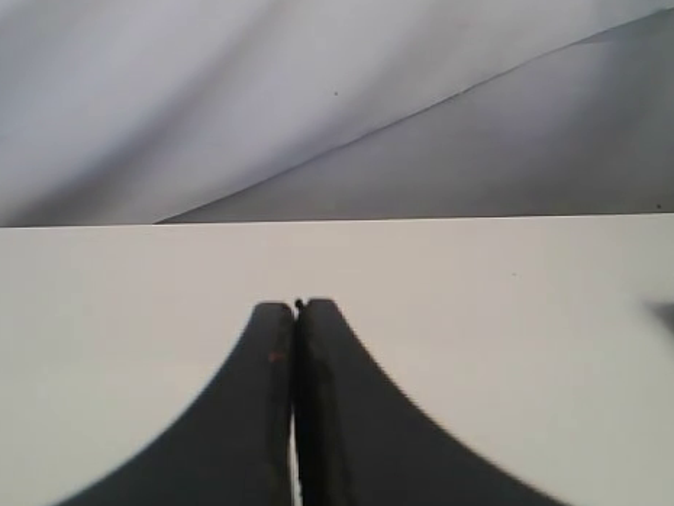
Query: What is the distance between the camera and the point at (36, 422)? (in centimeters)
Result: 44.0 cm
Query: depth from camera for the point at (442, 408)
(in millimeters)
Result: 471 mm
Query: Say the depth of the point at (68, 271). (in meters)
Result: 0.609 m
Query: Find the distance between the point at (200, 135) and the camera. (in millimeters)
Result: 923 mm
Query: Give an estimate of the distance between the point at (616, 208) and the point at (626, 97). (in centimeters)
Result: 17.5 cm
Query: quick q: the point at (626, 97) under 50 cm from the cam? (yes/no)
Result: no
